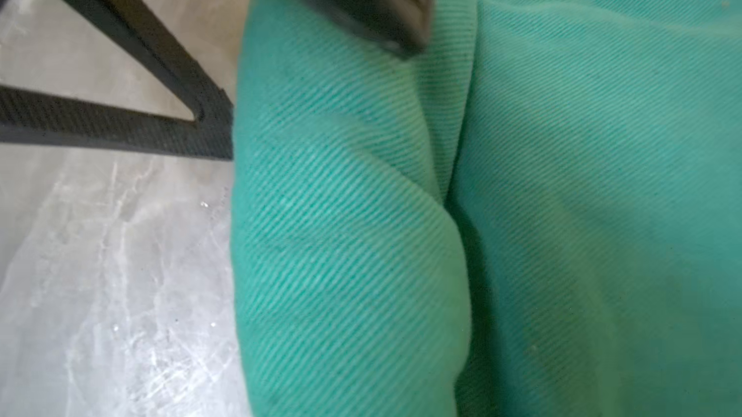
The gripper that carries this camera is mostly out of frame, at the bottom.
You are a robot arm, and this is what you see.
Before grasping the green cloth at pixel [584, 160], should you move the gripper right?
yes
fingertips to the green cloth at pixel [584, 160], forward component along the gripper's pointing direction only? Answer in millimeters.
~48 millimeters
